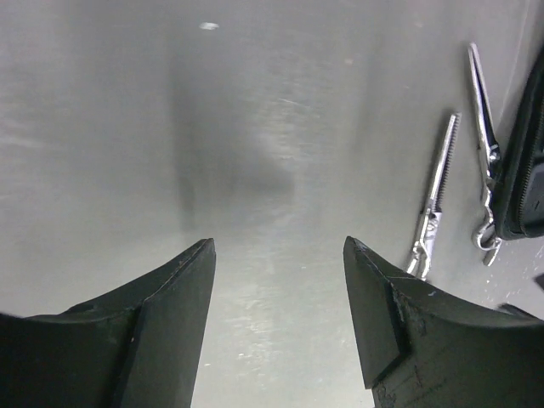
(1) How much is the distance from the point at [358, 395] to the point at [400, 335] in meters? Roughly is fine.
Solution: 0.24 meters
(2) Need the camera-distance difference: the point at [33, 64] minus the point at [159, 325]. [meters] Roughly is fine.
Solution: 0.03 meters
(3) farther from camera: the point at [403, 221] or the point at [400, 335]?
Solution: the point at [403, 221]
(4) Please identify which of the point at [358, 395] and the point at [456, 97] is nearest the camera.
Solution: the point at [456, 97]
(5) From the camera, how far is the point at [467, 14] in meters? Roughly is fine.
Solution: 0.16 meters
